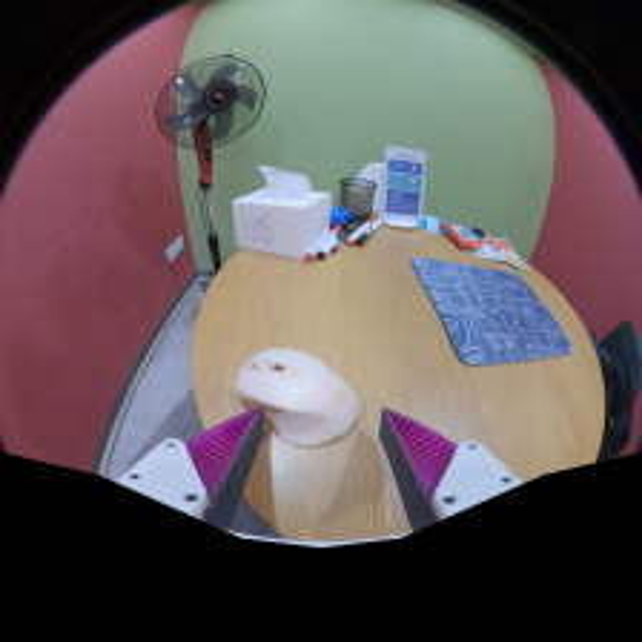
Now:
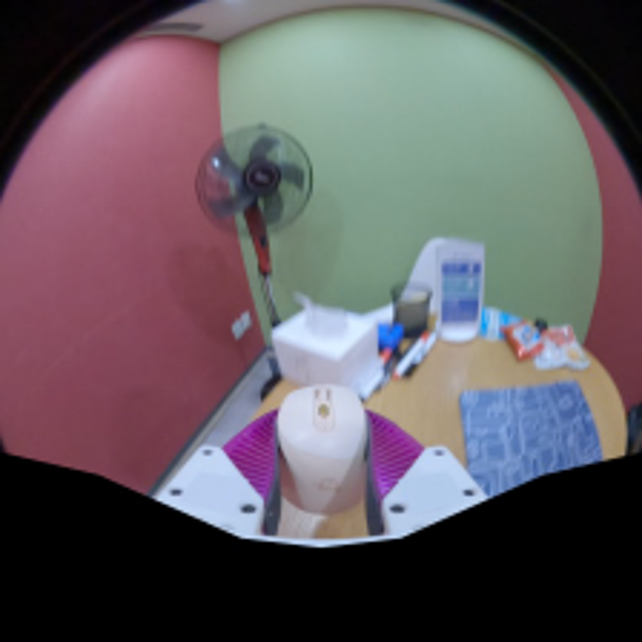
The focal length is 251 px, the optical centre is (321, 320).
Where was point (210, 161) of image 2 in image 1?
[173, 83]
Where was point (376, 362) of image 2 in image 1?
[329, 233]
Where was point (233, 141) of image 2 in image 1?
[198, 67]
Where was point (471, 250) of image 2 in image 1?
[415, 155]
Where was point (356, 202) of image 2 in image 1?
[300, 127]
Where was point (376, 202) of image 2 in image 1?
[320, 128]
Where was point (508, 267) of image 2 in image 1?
[443, 199]
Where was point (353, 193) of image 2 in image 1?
[298, 119]
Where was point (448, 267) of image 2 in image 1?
[393, 164]
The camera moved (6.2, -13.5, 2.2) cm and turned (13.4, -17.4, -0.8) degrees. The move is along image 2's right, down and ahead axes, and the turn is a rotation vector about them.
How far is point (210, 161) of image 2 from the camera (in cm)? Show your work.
Same point in image 1: (173, 83)
Lens distortion: too large to triangulate
Depth by eye ≈ 67.4 cm
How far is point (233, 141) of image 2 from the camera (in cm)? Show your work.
Same point in image 1: (198, 67)
Lens distortion: too large to triangulate
Depth by eye ≈ 68.0 cm
